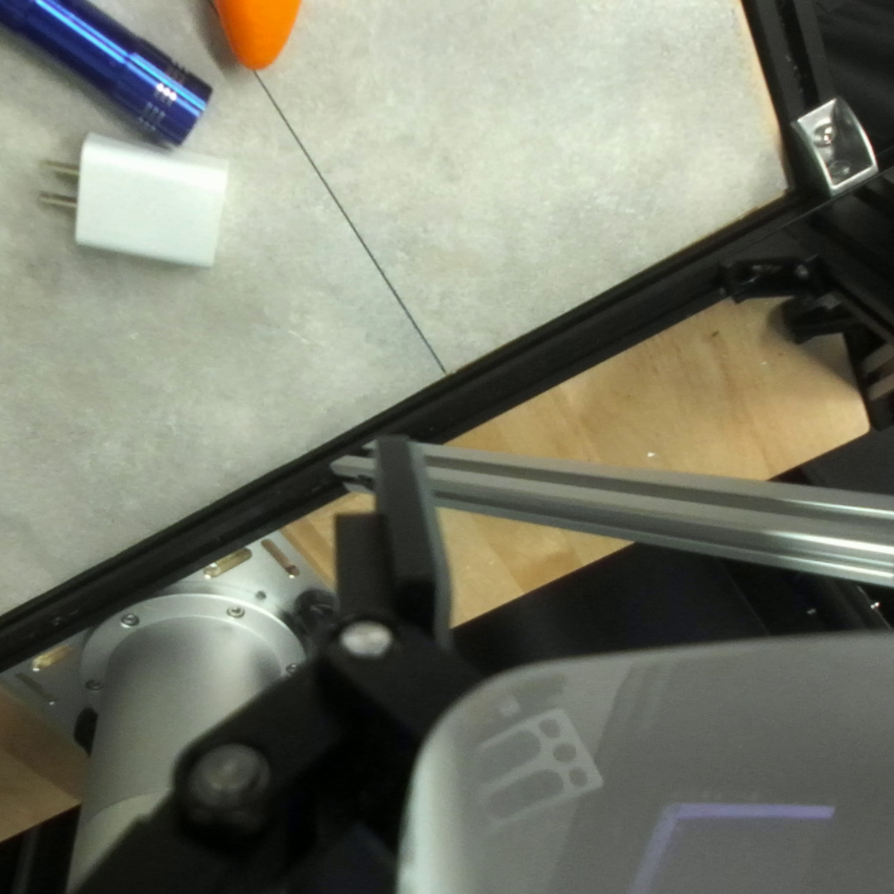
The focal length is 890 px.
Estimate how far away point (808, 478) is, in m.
0.473
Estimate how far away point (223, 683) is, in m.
0.439
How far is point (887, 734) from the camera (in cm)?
7.3
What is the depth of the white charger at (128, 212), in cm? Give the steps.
Actual size ≈ 3.9 cm
Opposite edges: (121, 252), (141, 146)
Size in the image = √((141 − 121)² + (252 − 146)²) = 108 px
Distance from the camera = focal length × actual size / size in the image = 890 × 3.9 / 108 = 32.1 cm
